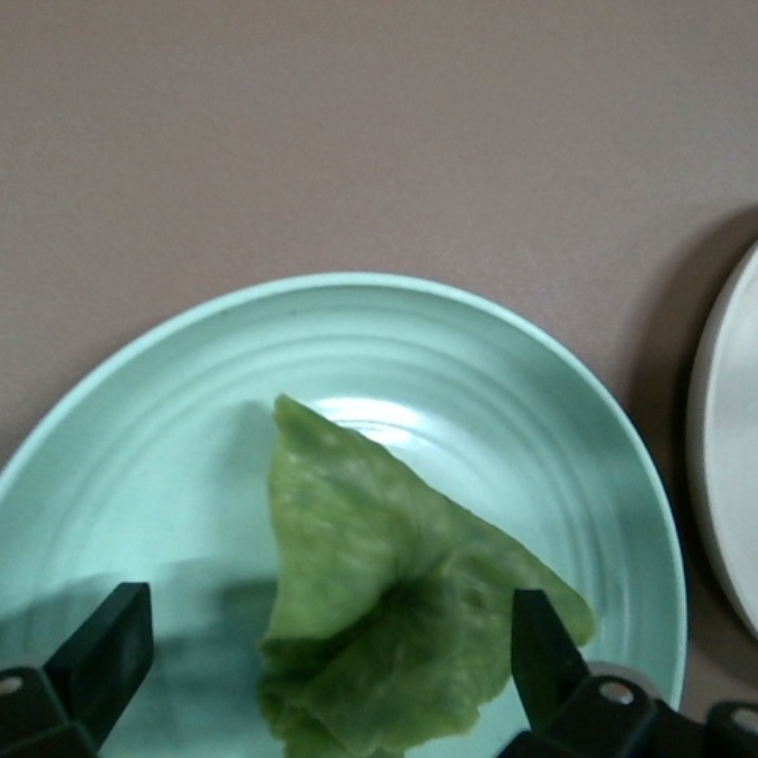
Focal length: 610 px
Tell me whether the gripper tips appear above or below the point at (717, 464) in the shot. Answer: below
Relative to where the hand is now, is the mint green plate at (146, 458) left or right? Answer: left
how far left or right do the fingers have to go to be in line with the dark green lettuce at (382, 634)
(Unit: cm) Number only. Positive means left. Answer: -1.3
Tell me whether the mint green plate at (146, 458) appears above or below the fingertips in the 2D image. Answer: above
